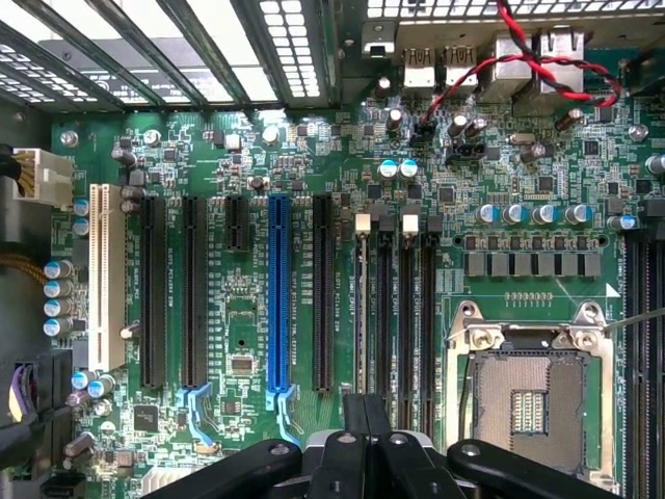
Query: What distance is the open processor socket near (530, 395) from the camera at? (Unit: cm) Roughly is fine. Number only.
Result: 19
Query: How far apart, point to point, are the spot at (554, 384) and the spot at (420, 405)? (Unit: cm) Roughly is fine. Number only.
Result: 6
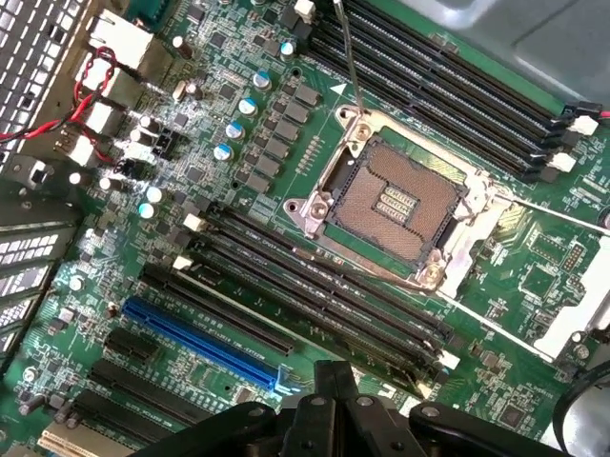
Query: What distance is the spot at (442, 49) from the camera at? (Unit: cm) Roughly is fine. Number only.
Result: 19
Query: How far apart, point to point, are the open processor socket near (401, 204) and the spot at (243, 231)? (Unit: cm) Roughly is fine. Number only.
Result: 9
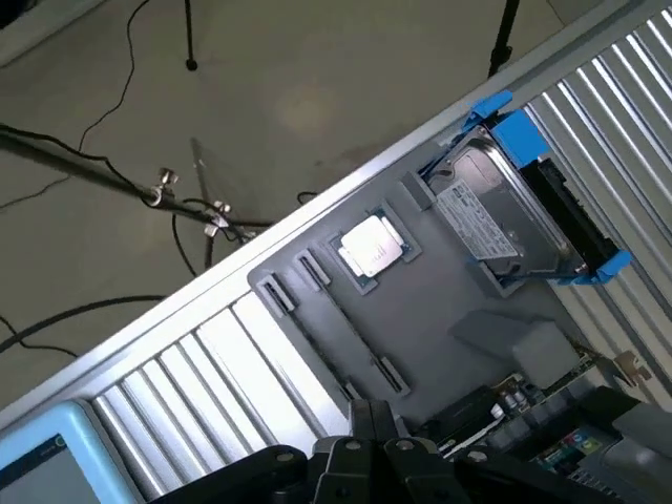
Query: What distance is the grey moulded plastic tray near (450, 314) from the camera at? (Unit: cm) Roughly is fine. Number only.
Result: 36
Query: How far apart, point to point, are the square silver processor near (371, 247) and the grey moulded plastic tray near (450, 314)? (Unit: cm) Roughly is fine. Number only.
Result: 9
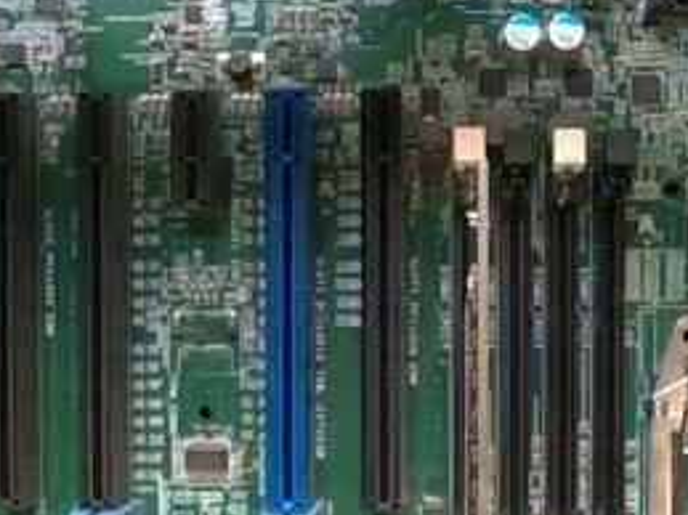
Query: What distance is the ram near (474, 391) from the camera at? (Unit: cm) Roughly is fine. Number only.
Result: 22
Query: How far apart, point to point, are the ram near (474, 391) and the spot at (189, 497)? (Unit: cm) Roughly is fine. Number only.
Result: 7
